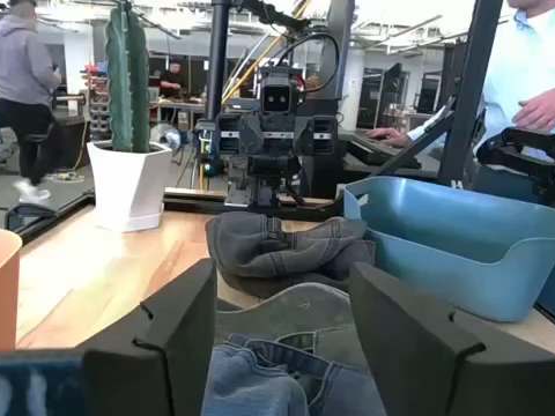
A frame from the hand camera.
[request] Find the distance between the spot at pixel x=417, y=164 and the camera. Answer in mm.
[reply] 952 mm
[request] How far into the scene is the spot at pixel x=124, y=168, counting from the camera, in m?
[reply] 0.68 m
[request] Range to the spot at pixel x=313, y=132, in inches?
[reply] 23 in
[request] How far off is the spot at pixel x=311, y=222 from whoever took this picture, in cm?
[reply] 92 cm
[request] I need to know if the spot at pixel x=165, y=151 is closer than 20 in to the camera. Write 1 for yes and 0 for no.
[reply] 0
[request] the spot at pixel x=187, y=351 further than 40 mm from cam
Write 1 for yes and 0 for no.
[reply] 1
